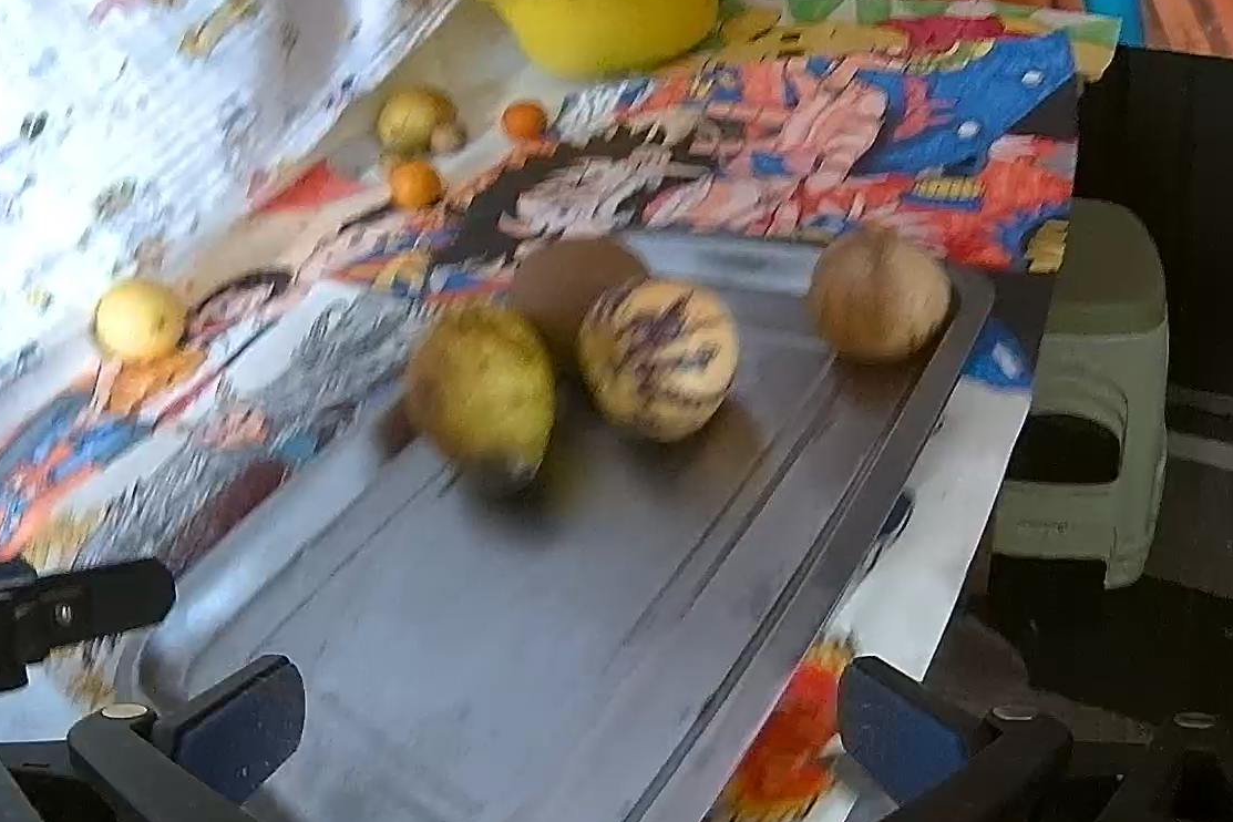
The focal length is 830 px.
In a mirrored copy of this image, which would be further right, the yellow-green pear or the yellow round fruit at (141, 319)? The yellow round fruit.
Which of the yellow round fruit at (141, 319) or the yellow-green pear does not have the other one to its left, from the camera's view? The yellow round fruit.
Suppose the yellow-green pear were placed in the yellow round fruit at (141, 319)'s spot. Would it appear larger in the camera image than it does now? No.
